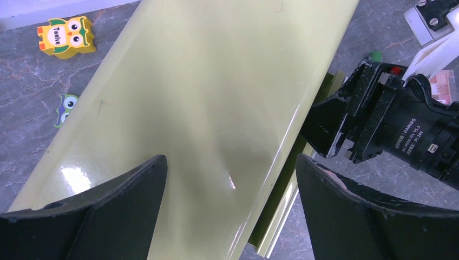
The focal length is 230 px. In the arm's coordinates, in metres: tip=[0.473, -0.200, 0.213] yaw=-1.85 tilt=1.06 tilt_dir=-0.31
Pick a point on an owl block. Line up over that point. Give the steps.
Owl block: pixel (67, 36)
Spot straight below the gripper: (229, 160)
Error right in the picture: about -0.226 m
Error up in the picture: about 0.186 m
Picture right, in the arm's axes = (cos(yaw), sin(yaw)) = (cos(-1.85), sin(-1.85)) = (-0.276, -0.961)
Picture up, in the arm's axes = (-sin(yaw), cos(yaw)) = (0.961, -0.276)
Move = error right * picture right + error up * picture up = -0.226 * (-0.276, -0.961) + 0.186 * (0.961, -0.276) = (0.241, 0.166) m
New position = tip + move = (0.473, -0.200) + (0.241, 0.166) = (0.714, -0.034) m
Distance to move = sqrt(0.241^2 + 0.166^2) = 0.293 m
Already lined up (within 0.02 m)? 0.293 >= 0.02, so no
